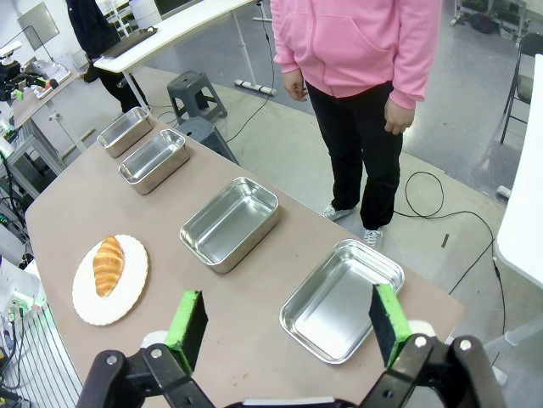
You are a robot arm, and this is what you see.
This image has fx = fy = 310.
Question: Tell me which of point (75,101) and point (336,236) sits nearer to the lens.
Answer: Point (336,236).

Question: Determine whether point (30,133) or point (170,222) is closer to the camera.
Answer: Point (170,222).

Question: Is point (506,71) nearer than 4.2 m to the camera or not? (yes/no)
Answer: Yes.

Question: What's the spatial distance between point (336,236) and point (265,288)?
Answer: 0.16 m.

